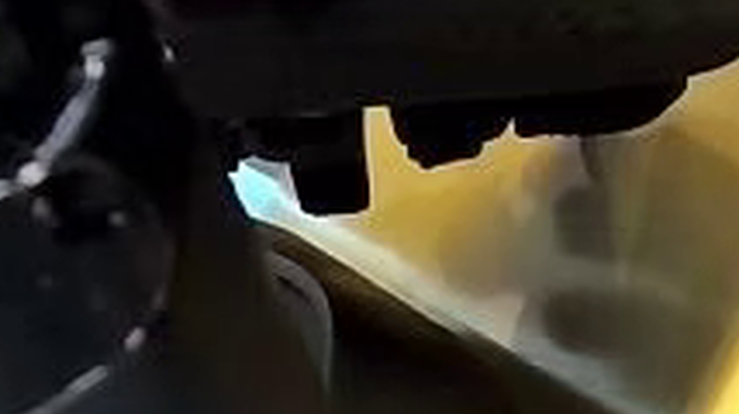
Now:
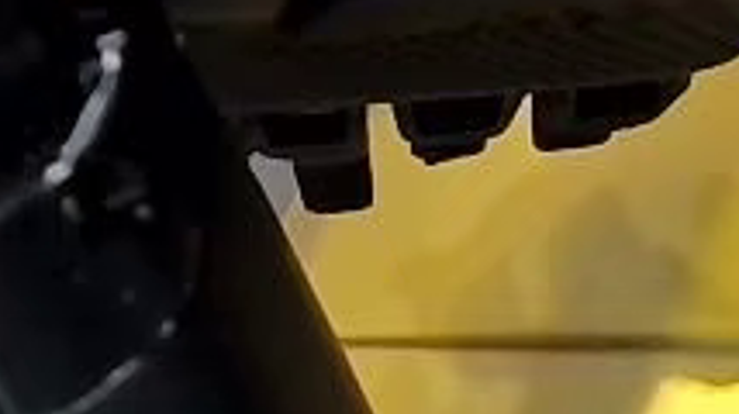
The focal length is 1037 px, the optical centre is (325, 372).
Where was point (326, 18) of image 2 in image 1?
on the gripper
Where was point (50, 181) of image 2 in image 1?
moved
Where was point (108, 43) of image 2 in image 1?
on the gripper
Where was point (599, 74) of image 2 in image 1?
on the gripper
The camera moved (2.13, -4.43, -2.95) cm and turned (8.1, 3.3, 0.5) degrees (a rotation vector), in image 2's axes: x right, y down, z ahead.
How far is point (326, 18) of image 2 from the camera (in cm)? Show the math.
Same point in image 1: it moves with the camera, so can't triangulate
Depth by eye: about 6.2 cm
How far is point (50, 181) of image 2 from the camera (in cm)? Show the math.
Same point in image 1: it moved, so can't triangulate
Depth by eye: about 5.1 cm
